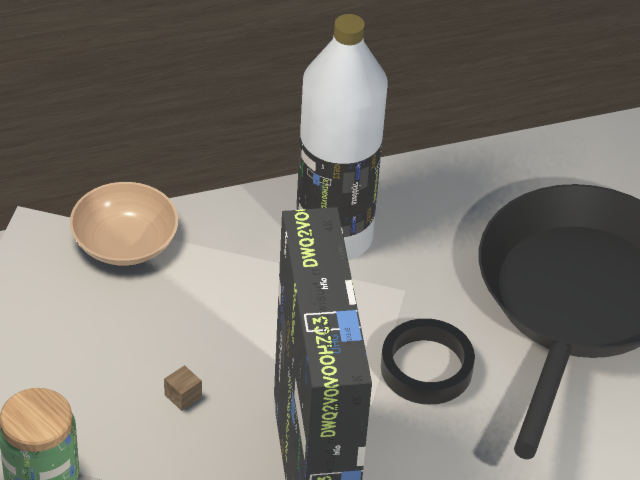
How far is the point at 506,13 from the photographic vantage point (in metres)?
3.730

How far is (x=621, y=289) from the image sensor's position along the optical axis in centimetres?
217.0

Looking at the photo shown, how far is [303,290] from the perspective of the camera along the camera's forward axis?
1.768 m

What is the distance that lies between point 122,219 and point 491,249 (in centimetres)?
41.4

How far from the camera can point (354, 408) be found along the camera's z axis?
172.3cm

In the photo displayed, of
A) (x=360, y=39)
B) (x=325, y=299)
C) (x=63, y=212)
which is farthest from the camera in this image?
(x=63, y=212)

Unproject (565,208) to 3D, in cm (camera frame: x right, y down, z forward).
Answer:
(27.8, -3.6, 222.4)

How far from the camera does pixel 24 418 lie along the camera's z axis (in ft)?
6.226

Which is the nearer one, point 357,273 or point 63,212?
point 357,273

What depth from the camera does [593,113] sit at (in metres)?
3.553

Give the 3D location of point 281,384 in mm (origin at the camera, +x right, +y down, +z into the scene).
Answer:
(-38, 143, 1952)

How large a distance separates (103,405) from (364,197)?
1.177ft

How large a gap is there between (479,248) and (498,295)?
0.181 ft

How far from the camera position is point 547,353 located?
2108mm

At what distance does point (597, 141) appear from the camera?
2.333 metres

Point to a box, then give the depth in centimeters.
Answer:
[319, 353], 171.9 centimeters

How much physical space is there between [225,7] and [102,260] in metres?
1.638

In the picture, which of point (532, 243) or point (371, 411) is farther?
point (532, 243)
